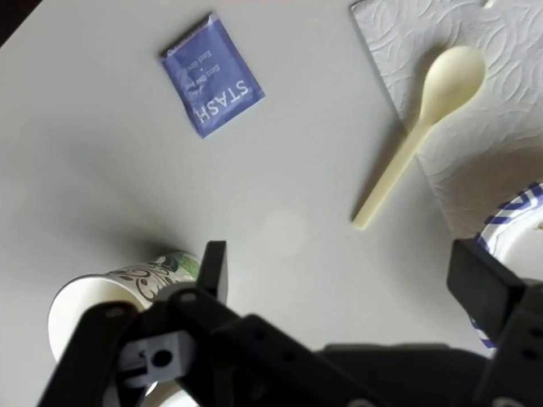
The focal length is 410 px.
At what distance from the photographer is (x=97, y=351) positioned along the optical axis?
9.2 cm

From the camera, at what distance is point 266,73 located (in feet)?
1.06

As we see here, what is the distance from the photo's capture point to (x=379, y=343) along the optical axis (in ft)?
1.11

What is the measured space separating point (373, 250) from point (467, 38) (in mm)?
164

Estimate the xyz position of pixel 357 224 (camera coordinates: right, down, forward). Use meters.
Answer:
(0.067, 0.016, 0.325)

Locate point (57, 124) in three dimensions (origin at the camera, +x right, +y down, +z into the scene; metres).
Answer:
(-0.198, -0.074, 0.380)

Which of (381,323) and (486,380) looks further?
(381,323)

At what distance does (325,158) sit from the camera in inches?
12.74

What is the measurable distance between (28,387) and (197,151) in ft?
1.10

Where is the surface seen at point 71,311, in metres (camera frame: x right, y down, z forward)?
(-0.132, 0.071, 0.270)

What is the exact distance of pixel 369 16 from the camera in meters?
0.30

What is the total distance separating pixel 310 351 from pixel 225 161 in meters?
0.27

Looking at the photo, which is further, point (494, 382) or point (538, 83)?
point (538, 83)

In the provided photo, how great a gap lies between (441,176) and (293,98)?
0.406ft

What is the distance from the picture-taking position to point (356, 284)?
0.34 meters

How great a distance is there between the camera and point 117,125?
0.36 m

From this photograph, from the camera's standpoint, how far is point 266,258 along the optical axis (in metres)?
0.35

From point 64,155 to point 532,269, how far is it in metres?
0.40

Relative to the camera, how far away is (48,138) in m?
0.39

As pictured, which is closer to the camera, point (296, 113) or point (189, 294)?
point (189, 294)

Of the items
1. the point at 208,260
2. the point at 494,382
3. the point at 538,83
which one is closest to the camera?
the point at 494,382

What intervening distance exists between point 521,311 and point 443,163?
0.22 m

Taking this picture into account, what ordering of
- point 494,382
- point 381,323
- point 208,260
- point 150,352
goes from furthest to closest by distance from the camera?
point 381,323, point 208,260, point 150,352, point 494,382
